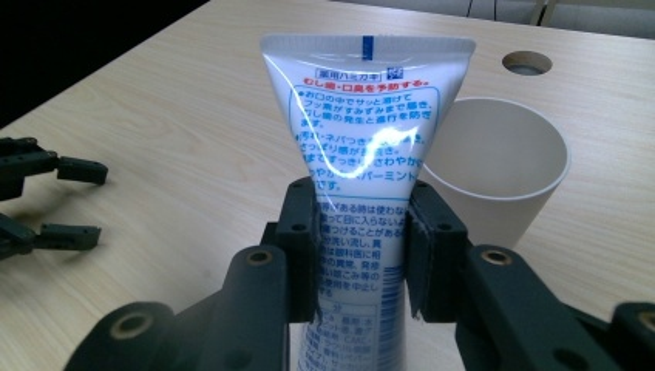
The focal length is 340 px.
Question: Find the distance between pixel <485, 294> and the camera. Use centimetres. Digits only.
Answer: 6.2

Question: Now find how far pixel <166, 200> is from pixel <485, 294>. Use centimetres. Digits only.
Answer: 31.4

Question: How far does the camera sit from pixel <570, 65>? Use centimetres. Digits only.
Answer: 35.6

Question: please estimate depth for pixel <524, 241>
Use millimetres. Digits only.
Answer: 241

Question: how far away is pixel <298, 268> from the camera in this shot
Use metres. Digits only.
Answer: 0.077

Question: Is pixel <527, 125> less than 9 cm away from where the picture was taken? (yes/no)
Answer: No.

